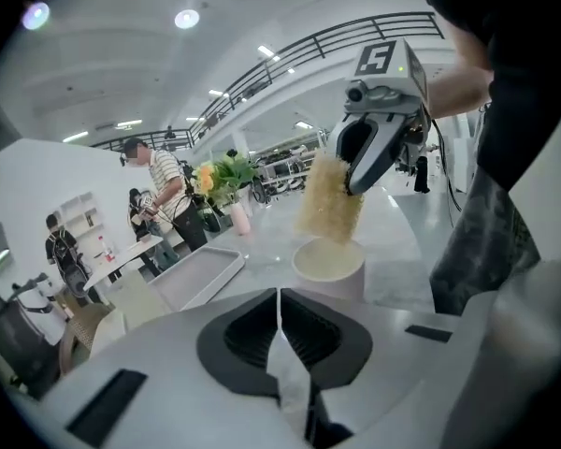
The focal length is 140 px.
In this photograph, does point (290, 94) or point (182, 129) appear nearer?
point (290, 94)

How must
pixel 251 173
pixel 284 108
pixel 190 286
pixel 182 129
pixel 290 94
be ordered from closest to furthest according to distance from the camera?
1. pixel 190 286
2. pixel 251 173
3. pixel 290 94
4. pixel 284 108
5. pixel 182 129

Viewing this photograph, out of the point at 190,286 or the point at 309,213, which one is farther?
the point at 190,286

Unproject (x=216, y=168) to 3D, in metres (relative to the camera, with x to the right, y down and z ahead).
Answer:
(-0.207, -0.180, 0.413)

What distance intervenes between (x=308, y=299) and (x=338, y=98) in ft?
14.05

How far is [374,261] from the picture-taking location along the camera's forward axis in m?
0.24

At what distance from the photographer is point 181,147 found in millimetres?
4271

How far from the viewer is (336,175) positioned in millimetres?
130

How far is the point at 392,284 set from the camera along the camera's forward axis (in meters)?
0.18

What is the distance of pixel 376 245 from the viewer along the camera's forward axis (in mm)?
276

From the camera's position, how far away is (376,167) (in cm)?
11.7

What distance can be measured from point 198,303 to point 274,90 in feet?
12.19

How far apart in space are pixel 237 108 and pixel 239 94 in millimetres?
532

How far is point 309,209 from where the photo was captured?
0.14m

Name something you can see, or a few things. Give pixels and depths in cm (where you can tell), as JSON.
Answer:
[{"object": "scrubber", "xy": [329, 199], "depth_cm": 13.6}, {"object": "cup", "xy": [329, 263]}]

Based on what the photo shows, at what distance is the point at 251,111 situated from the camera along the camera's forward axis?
9.491 ft

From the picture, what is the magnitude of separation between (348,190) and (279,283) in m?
0.21

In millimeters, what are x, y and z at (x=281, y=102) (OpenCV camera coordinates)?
(46, -2690, 2510)
